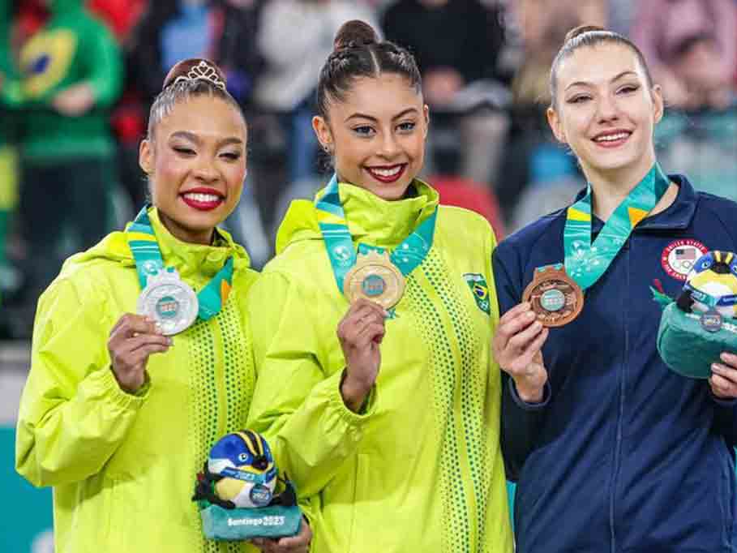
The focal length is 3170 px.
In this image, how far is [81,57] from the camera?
592 inches

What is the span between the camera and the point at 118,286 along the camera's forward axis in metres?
7.53

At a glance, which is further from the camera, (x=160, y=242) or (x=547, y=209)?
(x=547, y=209)

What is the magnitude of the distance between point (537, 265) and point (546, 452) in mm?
484

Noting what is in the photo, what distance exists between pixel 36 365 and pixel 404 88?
1.16 m

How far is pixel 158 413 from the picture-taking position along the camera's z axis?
7.40m

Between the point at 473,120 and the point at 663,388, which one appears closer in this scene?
the point at 663,388

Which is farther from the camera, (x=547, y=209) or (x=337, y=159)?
(x=547, y=209)

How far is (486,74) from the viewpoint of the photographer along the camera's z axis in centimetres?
1492

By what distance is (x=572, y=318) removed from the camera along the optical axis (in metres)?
7.08

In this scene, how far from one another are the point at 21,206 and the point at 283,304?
265 inches

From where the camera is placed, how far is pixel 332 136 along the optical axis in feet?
25.7

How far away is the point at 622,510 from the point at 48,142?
7.44 m

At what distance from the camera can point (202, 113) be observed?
7.73 metres

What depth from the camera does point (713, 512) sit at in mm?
7059

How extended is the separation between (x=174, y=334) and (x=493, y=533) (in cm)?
90

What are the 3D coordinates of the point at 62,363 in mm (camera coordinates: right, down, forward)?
(-707, 201, 7320)

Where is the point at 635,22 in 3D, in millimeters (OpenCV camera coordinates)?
(1312, -1250, 15596)

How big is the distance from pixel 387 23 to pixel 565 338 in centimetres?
777

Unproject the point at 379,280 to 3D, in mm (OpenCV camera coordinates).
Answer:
(24, 8, 7234)

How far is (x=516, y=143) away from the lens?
1406cm
